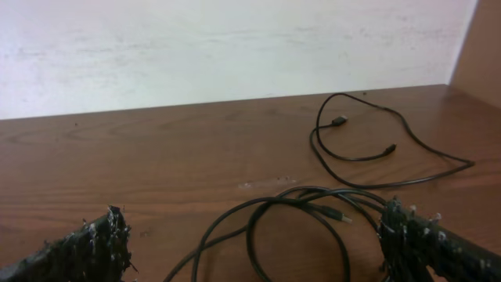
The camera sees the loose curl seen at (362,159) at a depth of thirty-nine centimetres.
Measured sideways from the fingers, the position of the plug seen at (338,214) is eleven centimetres right.
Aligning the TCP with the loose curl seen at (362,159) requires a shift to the right.
